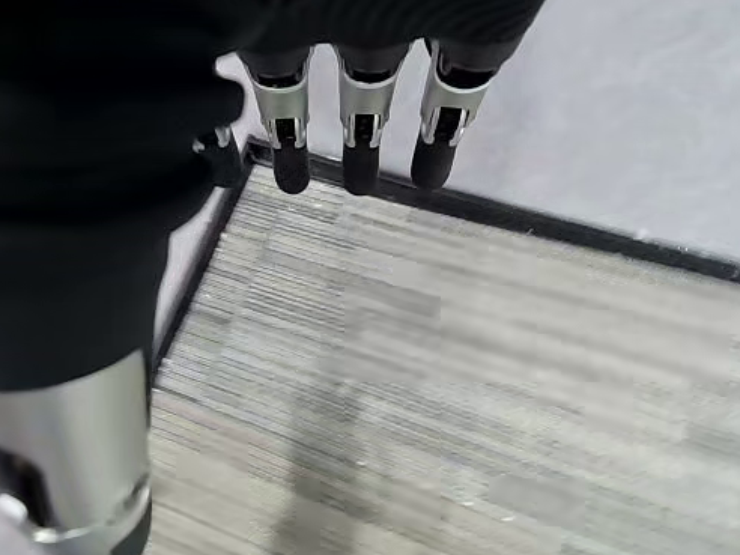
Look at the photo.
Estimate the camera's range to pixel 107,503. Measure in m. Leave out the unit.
0.072
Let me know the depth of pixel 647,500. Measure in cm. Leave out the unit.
59.1
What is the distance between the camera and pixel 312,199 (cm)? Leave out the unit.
75.5
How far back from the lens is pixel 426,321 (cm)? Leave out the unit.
67.7
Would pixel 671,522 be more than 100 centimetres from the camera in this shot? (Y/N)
N
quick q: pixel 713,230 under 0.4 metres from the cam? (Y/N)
N
